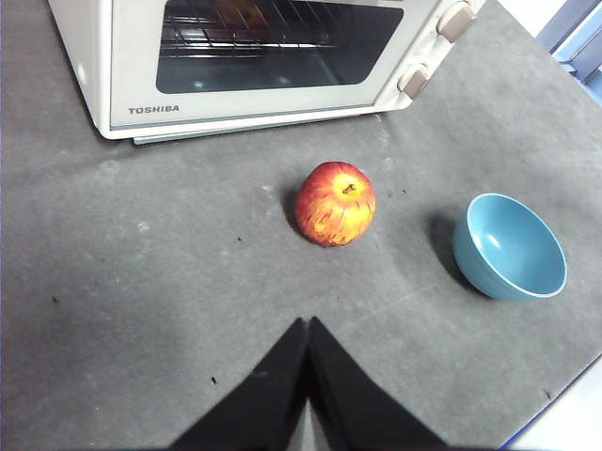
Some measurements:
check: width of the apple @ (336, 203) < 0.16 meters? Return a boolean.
True

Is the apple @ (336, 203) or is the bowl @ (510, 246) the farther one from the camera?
The bowl.

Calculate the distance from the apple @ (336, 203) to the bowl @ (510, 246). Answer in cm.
24.3 centimeters.

